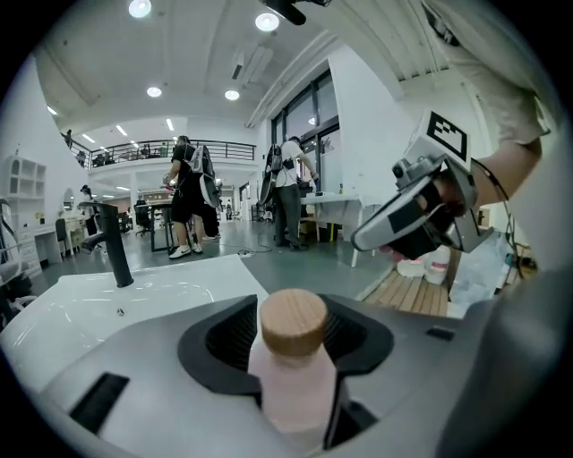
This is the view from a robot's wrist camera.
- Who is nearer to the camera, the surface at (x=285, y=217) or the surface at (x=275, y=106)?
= surface at (x=285, y=217)
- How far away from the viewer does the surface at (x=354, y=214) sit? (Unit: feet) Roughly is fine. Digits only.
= 5
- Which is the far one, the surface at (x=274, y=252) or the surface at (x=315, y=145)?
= surface at (x=315, y=145)
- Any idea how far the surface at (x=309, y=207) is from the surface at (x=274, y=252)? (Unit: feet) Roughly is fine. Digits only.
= 5
